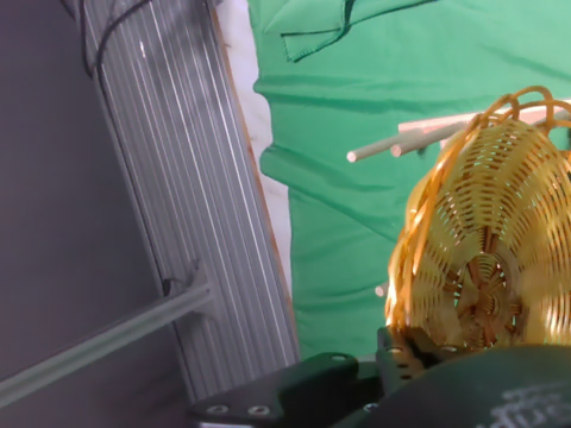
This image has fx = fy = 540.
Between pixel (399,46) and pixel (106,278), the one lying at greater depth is pixel (106,278).
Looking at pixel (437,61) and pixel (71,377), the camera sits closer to pixel (437,61).
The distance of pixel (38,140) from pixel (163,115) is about 13.7 inches.
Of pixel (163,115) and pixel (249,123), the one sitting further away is pixel (163,115).
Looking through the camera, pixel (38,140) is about 39.6 inches away.
